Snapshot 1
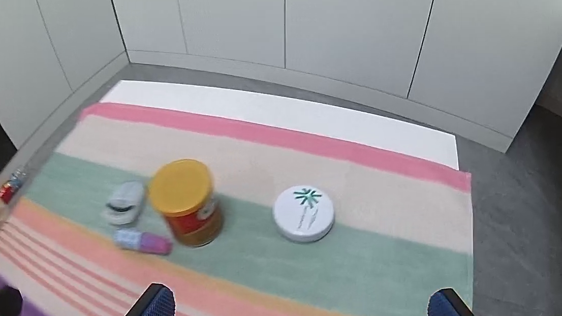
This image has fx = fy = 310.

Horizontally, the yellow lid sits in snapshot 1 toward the left.
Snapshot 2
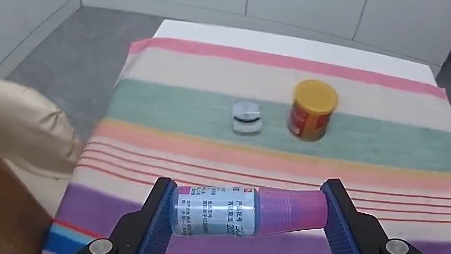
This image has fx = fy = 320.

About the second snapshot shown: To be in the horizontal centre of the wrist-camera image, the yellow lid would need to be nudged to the left.
